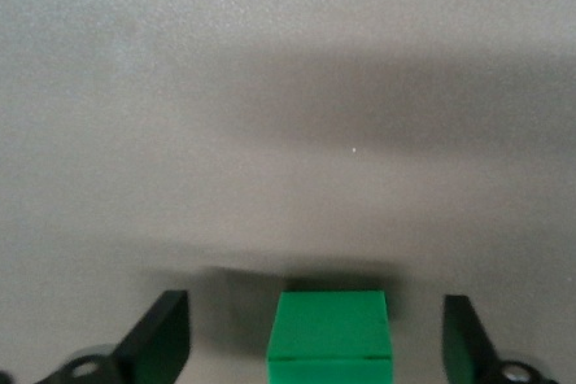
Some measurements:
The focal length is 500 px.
The horizontal offset in the image from the tool tip to the green cube is 6 mm to the right.
